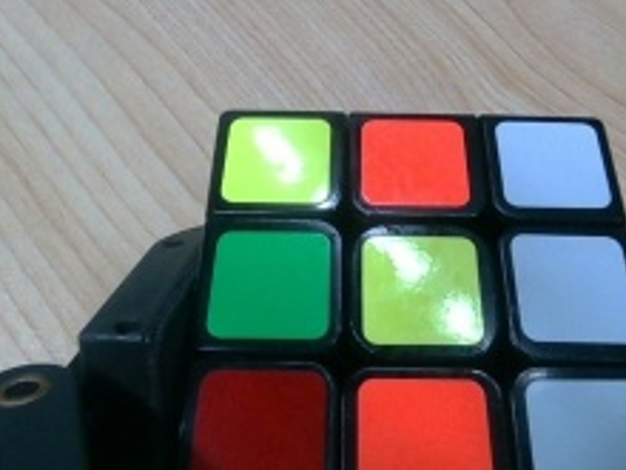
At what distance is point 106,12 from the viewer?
0.181 m

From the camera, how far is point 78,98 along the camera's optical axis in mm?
165

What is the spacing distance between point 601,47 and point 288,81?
0.290 feet

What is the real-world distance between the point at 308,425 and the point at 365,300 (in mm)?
14

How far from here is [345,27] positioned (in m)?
0.176

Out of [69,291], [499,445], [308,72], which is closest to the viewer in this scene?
[499,445]

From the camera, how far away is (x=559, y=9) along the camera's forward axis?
0.178 metres

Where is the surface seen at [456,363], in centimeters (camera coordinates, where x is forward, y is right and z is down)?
(6.3, 1.5, 1.3)

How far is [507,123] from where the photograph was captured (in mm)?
77

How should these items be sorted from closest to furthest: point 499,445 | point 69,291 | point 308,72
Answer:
point 499,445, point 69,291, point 308,72

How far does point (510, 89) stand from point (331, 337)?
12.2 centimetres

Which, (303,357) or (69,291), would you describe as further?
(69,291)

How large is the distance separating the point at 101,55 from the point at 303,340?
136mm

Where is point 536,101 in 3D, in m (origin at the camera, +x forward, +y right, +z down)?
(0.161, 0.059, -0.035)

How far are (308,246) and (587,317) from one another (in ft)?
0.101

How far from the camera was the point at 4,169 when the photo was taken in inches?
6.06

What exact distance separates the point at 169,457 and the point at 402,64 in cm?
13.2

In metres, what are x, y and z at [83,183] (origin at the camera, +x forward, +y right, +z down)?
(0.151, -0.055, -0.012)

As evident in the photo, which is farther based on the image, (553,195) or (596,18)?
(596,18)

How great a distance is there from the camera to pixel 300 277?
0.067 metres

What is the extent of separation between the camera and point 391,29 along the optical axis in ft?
0.576

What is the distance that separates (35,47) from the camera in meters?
0.174

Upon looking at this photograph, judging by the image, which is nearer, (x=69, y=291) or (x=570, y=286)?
(x=570, y=286)
